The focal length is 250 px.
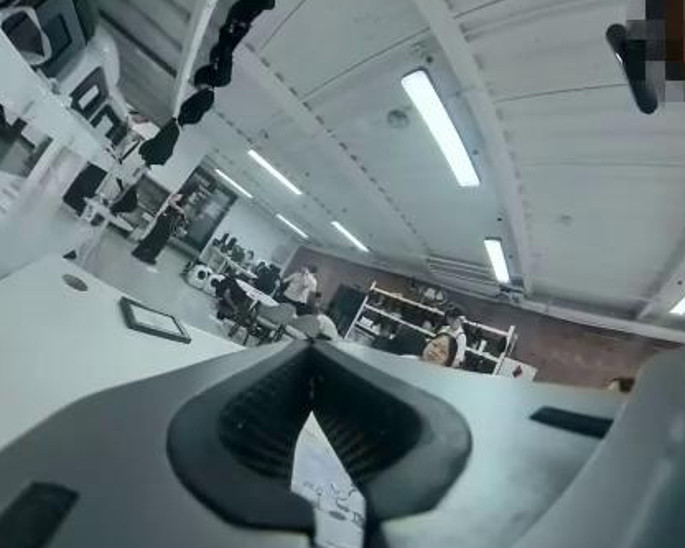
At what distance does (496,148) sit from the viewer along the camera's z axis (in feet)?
5.768

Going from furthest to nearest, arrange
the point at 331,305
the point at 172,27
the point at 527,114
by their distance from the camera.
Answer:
the point at 331,305, the point at 527,114, the point at 172,27

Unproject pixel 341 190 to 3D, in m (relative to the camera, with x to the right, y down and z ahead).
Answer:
(0.004, -1.414, 4.055)

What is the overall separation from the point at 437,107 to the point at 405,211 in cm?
244.7

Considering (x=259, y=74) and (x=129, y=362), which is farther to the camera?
(x=259, y=74)

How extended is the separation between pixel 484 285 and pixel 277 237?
12.492ft

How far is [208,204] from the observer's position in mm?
3895

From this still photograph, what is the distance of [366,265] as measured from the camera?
512.7 cm

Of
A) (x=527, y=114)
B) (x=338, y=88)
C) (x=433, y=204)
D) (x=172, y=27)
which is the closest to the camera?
(x=172, y=27)

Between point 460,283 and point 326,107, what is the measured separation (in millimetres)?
3770

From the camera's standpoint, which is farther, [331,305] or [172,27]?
[331,305]

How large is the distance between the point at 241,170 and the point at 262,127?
103.3 centimetres

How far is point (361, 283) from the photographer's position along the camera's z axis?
5.023 m

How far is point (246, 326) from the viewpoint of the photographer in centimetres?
335.1

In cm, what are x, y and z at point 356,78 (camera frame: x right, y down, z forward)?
(18.0, -177.2, 184.7)

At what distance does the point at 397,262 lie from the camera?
5.020 m

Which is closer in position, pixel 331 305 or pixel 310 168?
pixel 310 168

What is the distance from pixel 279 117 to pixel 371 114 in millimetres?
1370

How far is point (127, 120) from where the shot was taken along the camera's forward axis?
0.766 m

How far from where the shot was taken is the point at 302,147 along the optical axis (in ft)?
10.840

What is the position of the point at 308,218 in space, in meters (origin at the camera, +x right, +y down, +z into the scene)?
(-0.639, -1.061, 4.635)

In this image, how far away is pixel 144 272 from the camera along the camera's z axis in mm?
2920

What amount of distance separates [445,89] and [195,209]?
414.3 centimetres
